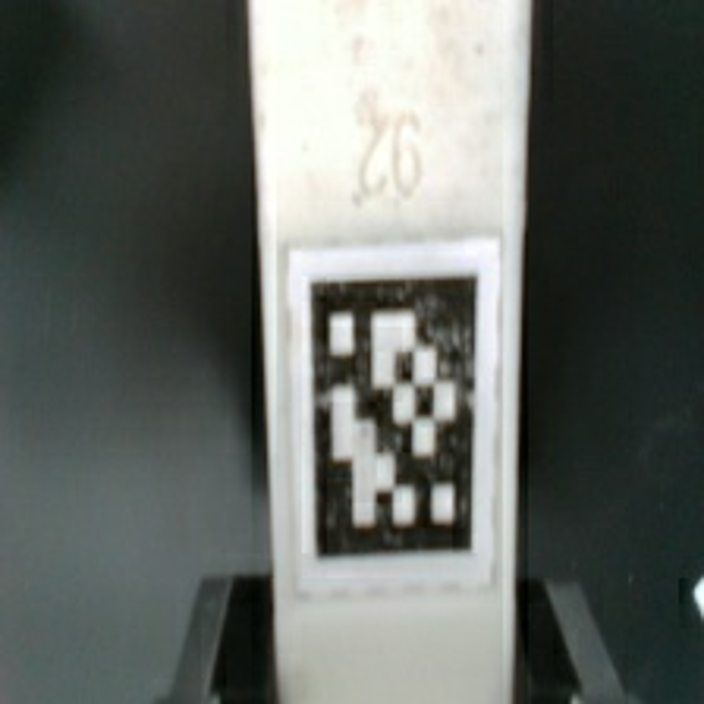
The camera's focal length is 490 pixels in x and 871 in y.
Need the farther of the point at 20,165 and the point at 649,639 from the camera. From the camera's viewpoint, the farther of the point at 20,165 and the point at 649,639 is the point at 649,639.
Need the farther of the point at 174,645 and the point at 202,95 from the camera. From the camera's viewpoint, the farther of the point at 174,645 and the point at 202,95 is the point at 174,645.
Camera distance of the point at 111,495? From the lens, the point at 111,495 is about 9.7 centimeters away.
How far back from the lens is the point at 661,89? The camera depth at the point at 661,89 is 8.7 centimeters.
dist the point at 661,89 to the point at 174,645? Taking depth into account, the point at 661,89 and the point at 174,645 are 11.1 centimeters apart.
